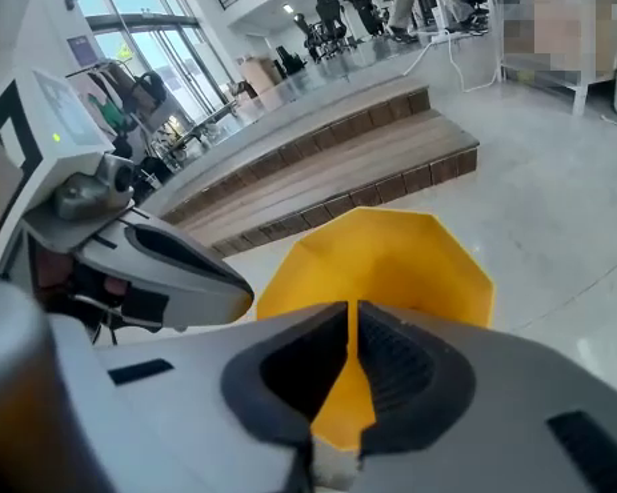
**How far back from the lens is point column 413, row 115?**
The depth is 62.0 cm.

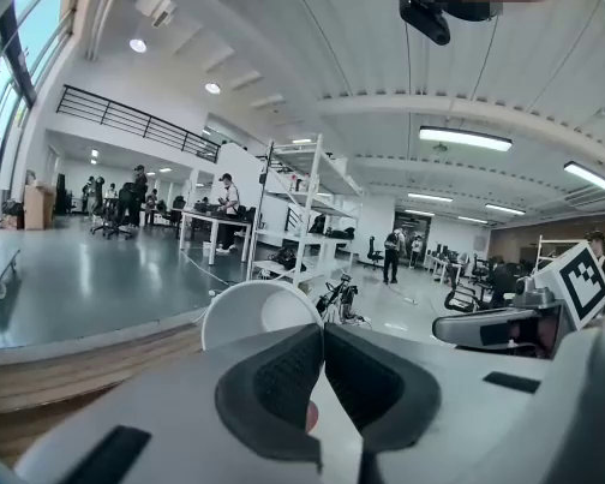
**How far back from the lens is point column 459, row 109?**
The depth is 130.6 cm.

